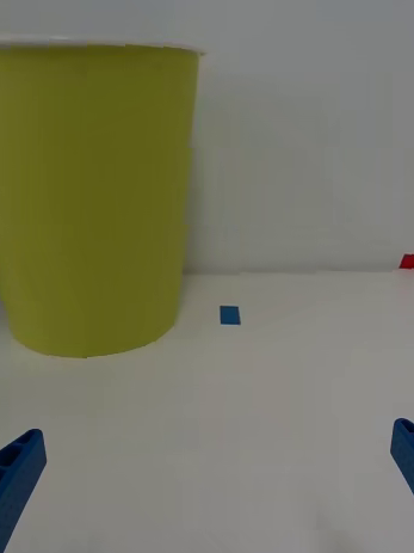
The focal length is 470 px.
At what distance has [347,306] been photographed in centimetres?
47.0

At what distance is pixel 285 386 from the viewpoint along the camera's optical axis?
0.35 m

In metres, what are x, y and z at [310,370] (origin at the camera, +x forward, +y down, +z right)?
(0.366, 0.075, 0.082)

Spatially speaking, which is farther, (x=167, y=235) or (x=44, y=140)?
(x=167, y=235)

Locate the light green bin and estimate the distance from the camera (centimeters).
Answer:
(82, 200), 32.5 centimeters

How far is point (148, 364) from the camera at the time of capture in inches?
14.70

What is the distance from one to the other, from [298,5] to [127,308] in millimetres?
321

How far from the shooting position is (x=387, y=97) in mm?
480

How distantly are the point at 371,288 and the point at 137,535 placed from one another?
1.224 feet

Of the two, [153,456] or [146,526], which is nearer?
[146,526]

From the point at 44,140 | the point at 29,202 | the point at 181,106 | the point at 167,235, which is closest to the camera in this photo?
the point at 44,140

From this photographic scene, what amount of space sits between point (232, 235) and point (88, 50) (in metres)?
0.29

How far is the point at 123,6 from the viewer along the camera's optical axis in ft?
1.43

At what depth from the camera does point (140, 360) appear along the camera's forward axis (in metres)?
0.38

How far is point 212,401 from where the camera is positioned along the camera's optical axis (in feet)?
1.08

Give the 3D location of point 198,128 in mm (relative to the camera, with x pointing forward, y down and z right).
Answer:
(483, -149, -8)

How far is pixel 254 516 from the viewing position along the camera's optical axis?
0.24 m

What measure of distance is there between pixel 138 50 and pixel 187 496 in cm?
26.4
